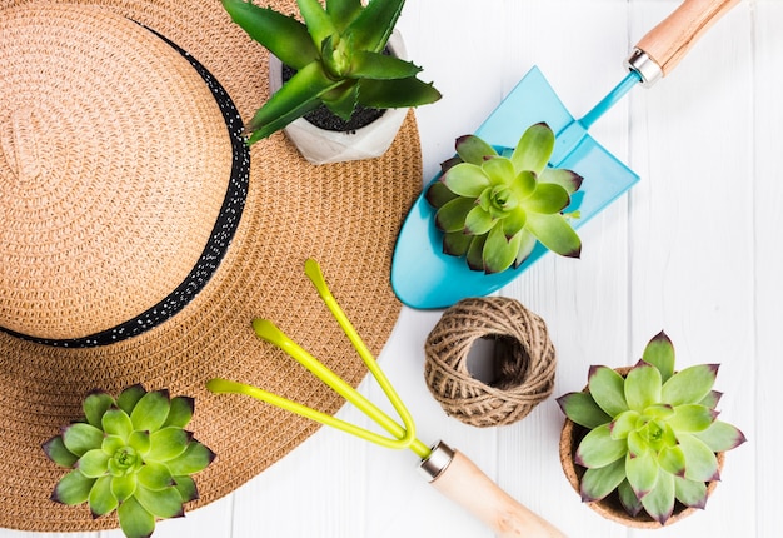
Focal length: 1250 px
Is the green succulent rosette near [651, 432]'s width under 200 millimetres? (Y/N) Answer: Y.
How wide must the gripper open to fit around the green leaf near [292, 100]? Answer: About 18 millimetres.
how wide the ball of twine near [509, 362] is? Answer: About 75 millimetres.
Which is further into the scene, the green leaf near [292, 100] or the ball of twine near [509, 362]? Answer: The ball of twine.
